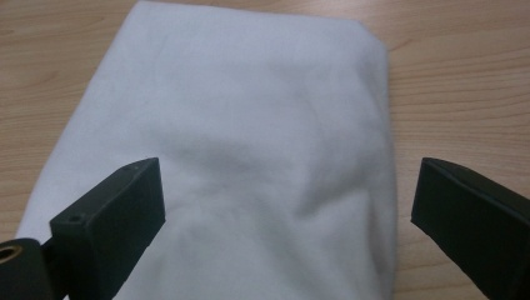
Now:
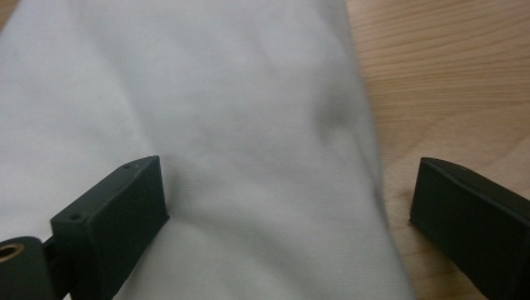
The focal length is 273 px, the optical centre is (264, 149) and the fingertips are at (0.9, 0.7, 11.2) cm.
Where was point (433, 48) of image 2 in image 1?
[460, 111]
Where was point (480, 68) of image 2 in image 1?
[497, 137]
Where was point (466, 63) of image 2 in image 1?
[487, 130]
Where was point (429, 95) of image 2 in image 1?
[451, 156]
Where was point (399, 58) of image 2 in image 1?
[430, 116]
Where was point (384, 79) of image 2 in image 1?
[415, 134]
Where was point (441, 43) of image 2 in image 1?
[468, 107]
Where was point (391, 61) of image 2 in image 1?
[423, 119]
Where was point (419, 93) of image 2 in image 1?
[443, 152]
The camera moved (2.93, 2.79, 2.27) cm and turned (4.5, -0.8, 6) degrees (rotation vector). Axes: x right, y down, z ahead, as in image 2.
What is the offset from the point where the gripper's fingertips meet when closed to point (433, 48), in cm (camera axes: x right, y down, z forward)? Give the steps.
Match in image 1: (460, 111)
Lens distortion: small
Without the rotation = (460, 111) rotated by (-4.5, 0.8, -6) degrees = (460, 112)
Disparity in y = 112 - 48 = 64 px
Pixels from centre = 112 - 149 = -37 px
Depth = (focal length * move down - pixels from centre * move ahead) / disparity = (273 * 2.79 - (-37) * 2.27) / 64 = (761.67 - (-83.99)) / 64 = 845.66 / 64 = 13.2 cm
Right of the camera: about 8.3 cm
Down from the camera: about -5.0 cm
From the fingertips = (right, down, depth) - fingertips = (8.3, -5.0, 13.2) - (0.9, 0.7, 11.2) = (7.4, -5.7, 2.0) cm
Between the fingers? no
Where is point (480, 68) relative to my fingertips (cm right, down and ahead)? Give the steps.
Match in image 1: (497, 137)
Lens distortion: small
Without the rotation = (497, 137) rotated by (-4.5, 0.8, -6) degrees = (501, 134)
Disparity in y = 134 - 68 = 66 px
Pixels from centre = 134 - 149 = -15 px
Depth = (focal length * move down - pixels from centre * move ahead) / disparity = (273 * 2.79 - (-15) * 2.27) / 66 = (761.67 - (-34.05)) / 66 = 795.72 / 66 = 12.1 cm
Right of the camera: about 9.7 cm
Down from the camera: about -3.7 cm
From the fingertips = (right, down, depth) - fingertips = (9.7, -3.7, 12.1) - (0.9, 0.7, 11.2) = (8.8, -4.4, 0.9) cm
Between the fingers? no
